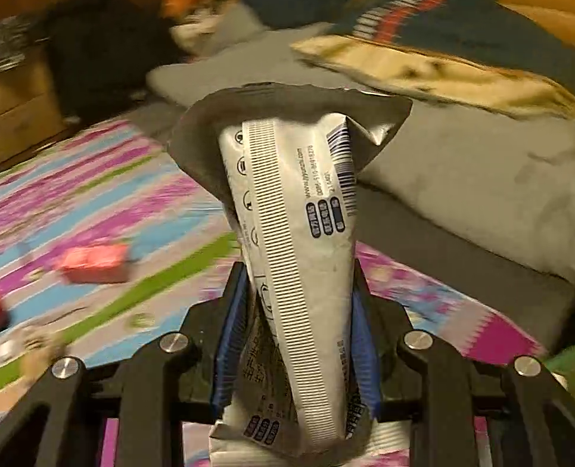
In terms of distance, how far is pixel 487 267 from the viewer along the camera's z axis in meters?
0.448

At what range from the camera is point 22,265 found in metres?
0.597

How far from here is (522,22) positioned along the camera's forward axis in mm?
653

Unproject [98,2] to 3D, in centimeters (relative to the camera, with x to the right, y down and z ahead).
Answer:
(-103.6, -119.0, 146.2)

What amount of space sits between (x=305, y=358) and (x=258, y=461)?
40 mm

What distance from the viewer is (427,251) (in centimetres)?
49.6

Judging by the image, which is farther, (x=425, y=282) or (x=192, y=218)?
(x=192, y=218)

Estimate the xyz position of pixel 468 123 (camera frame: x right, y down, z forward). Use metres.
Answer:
(0.327, -0.191, 0.580)

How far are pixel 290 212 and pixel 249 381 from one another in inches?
2.05

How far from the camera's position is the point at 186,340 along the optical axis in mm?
82

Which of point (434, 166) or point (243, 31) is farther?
point (243, 31)

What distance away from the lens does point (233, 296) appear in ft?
0.334

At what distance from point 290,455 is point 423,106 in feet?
2.400

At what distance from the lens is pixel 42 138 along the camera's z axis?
142.0cm

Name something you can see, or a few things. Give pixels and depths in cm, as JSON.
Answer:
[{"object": "pink box", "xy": [95, 262], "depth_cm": 53.3}, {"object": "striped floral sheet", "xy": [15, 221], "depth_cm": 74.5}, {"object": "grey mattress", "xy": [479, 173], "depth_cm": 47.5}, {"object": "silver-white empty wrapper", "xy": [295, 262], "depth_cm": 10.2}]

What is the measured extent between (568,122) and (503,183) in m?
0.270

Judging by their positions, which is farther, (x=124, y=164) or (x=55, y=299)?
(x=124, y=164)

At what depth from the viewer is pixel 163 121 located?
1.119 metres
